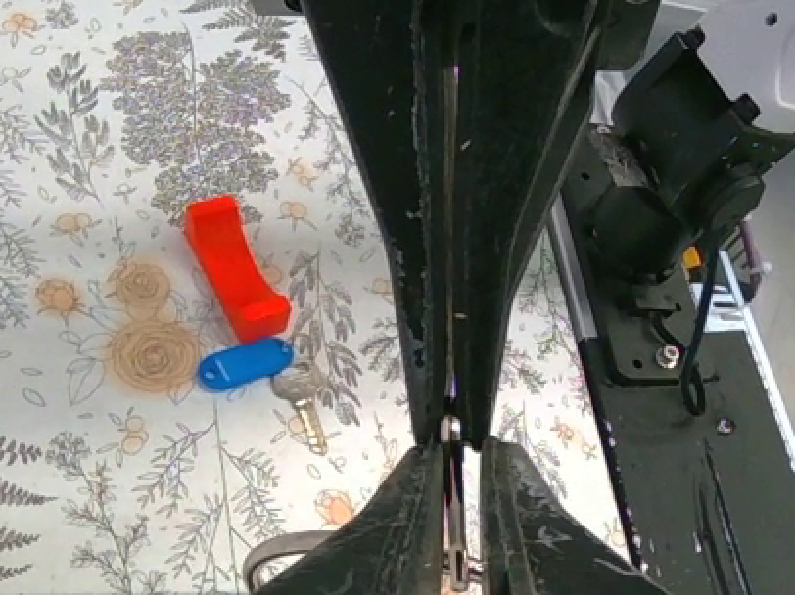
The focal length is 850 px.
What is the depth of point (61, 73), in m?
0.477
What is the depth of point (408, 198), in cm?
12.5
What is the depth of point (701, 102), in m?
0.420
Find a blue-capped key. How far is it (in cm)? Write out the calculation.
Pixel: (243, 365)
Edge pixels: (201, 377), (291, 350)
Size in the image = sqrt((291 - 201)^2 + (377 - 350)^2) = 94 px
True size ≈ 4.6 cm
Depth = focal length * true size / size in the image = 850 * 4.6 / 94 = 41.6 cm
